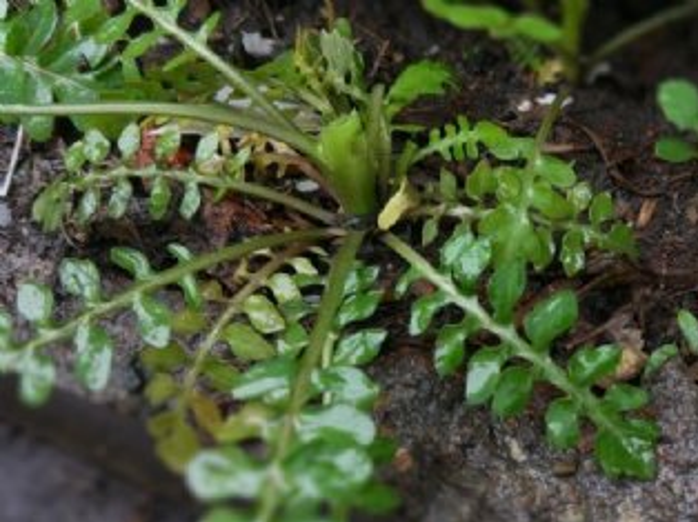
Q1. I'd like to know the width of the green stem at pixel (172,278). [inches] Tell me briefly.
A1. It's about 0.1 inches across.

Q2. The green stem at pixel (172,278) — depth? [inches] Tell me briefly.
A2. 14.3 inches or so.

